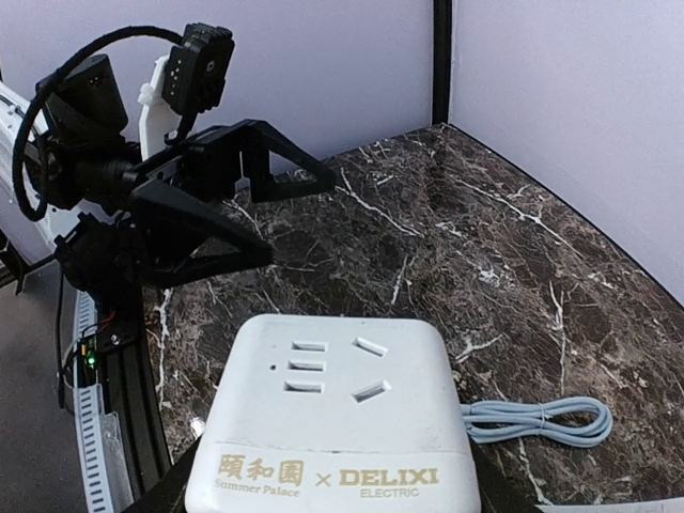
Using depth, how far is the spot at pixel (514, 482) from the spot at pixel (275, 191)?
Options: 9.9 inches | 29.7 inches | 5.7 inches | 17.2 inches
9.9 inches
Using depth, how far is the spot at pixel (514, 477) from the spot at pixel (537, 322)?
Options: 16.0 inches | 10.6 inches
16.0 inches
Using depth, how far is the spot at pixel (533, 32) from the spot at pixel (546, 41)?
Options: 0.6 inches | 1.2 inches
1.2 inches
Which is nearer in depth, the spot at pixel (275, 191) or the spot at pixel (537, 322)?
Options: the spot at pixel (275, 191) | the spot at pixel (537, 322)
the spot at pixel (275, 191)
Find the distance between the spot at pixel (514, 477) and the camera.
Options: 2.7 inches | 4.7 inches
2.7 inches
